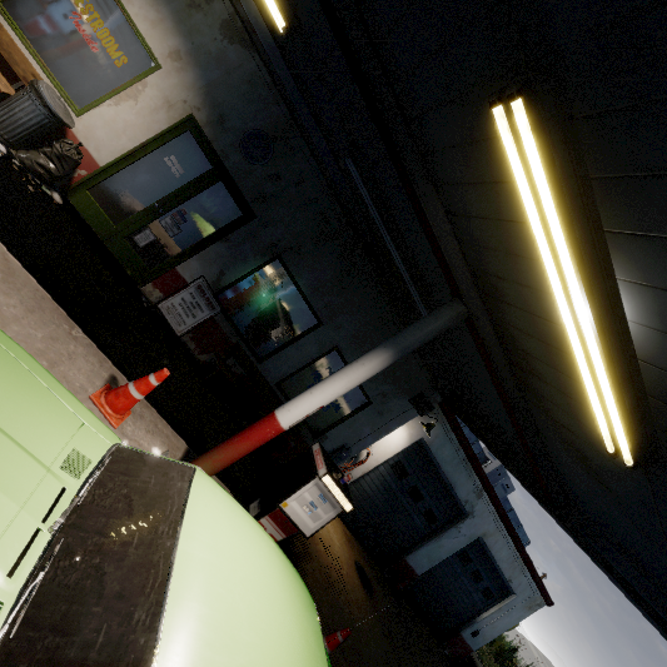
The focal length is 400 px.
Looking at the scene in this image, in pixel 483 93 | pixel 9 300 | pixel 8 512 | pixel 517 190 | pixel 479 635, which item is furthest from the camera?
pixel 479 635

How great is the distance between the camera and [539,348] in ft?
12.9

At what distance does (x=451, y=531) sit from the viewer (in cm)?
1244

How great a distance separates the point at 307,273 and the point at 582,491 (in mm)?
5750

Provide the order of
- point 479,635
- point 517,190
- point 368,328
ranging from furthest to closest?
point 479,635
point 368,328
point 517,190

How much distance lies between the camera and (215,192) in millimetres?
7314

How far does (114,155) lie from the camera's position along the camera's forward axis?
6756 mm

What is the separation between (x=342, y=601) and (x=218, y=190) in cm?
821

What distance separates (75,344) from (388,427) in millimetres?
6965

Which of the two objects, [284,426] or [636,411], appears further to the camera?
[284,426]

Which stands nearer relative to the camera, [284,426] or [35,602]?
[35,602]

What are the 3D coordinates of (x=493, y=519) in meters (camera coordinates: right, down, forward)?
(5.10, 5.91, 12.65)

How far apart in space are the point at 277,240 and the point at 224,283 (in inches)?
51.4

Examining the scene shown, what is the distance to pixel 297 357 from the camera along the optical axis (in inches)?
337

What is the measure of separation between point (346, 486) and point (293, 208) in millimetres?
5034

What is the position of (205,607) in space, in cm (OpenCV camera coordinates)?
(-60, 130, 194)

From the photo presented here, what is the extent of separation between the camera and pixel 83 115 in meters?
6.50

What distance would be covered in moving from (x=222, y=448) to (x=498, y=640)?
4729 cm

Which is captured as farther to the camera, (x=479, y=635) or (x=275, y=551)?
(x=479, y=635)

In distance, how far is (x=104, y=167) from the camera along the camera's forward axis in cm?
678

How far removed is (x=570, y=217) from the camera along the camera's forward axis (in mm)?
2300

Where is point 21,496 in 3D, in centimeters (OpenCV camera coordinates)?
(-145, 76, 192)

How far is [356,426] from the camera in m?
9.43
